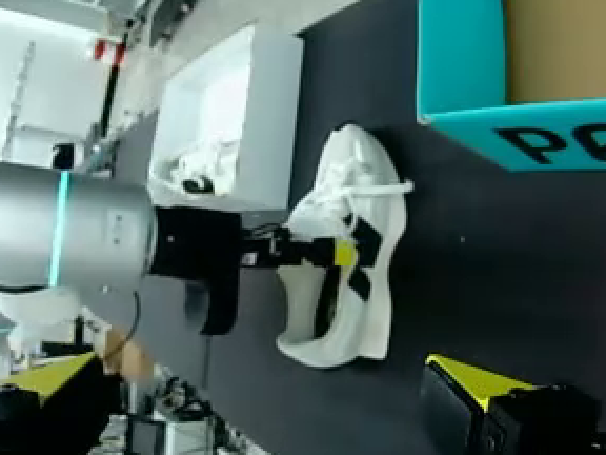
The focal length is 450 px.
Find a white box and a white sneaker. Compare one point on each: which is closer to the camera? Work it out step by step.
White box: pixel (217, 108), depth ~ 93.4 cm
White sneaker: pixel (354, 203), depth ~ 48.5 cm
Compare the depths: 48.5 < 93.4
Closer: white sneaker
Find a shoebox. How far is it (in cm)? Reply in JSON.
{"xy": [573, 3], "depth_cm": 33.2}
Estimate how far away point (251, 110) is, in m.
0.656
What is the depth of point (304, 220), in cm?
49.5
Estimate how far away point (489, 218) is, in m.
0.409
